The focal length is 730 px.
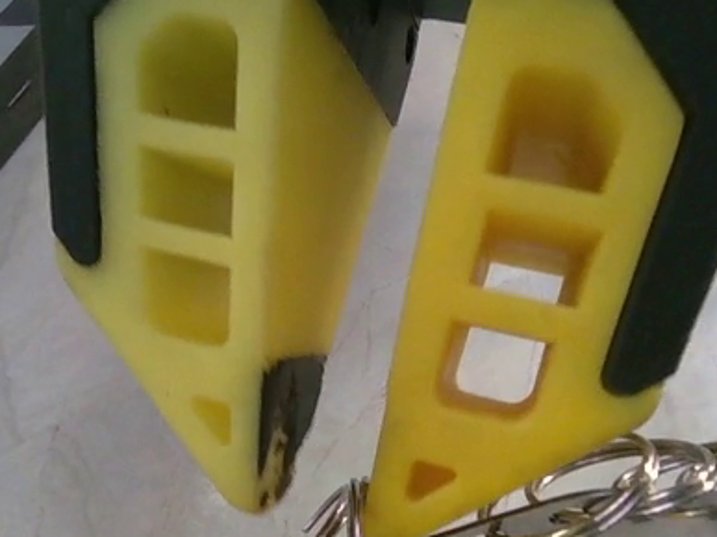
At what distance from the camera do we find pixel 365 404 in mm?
269

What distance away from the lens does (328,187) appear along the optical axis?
0.299 ft

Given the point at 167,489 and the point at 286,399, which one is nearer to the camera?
the point at 286,399

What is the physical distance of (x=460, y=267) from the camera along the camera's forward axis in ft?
0.221

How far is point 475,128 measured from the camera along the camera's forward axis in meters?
0.064

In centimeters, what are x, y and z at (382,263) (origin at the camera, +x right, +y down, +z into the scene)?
(1.0, -0.1, 31.2)

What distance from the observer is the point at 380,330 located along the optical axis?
0.949ft

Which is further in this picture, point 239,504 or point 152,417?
point 152,417

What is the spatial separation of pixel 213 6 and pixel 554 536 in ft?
0.251

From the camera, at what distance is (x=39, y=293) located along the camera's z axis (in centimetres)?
35.1

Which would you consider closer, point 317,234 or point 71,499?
point 317,234

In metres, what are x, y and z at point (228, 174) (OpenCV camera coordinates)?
(-0.013, -0.009, 0.075)

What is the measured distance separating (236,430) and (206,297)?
16 millimetres

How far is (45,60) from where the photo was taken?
7.4cm

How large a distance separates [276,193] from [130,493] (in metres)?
0.228

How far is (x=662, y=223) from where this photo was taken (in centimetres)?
6.2

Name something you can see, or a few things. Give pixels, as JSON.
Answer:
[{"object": "keyring", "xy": [632, 489]}]

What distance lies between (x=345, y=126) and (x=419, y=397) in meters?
0.038
